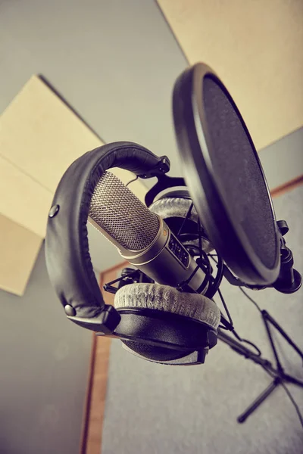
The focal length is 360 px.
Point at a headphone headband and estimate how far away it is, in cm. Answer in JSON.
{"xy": [74, 230], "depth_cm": 26.3}
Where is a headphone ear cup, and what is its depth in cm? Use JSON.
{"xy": [164, 318], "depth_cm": 33.0}
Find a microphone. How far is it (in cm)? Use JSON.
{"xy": [143, 237], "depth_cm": 32.4}
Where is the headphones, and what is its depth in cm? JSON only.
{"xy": [135, 303], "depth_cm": 33.6}
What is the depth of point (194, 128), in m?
0.222
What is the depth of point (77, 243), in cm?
26.3
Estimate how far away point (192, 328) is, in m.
0.332
